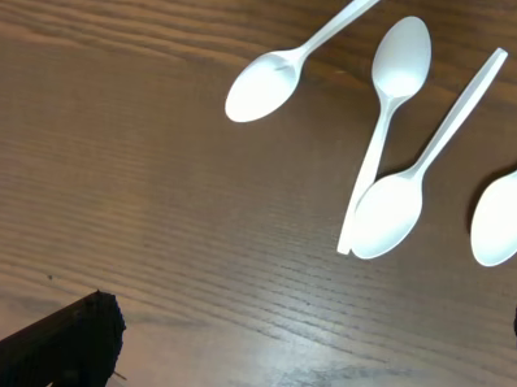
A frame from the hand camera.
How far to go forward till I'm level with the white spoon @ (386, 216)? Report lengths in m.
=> 0.164 m.
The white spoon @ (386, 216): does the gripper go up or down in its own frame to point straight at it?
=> Down.
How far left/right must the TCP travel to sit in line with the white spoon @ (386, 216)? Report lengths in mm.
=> Right: 48 mm.
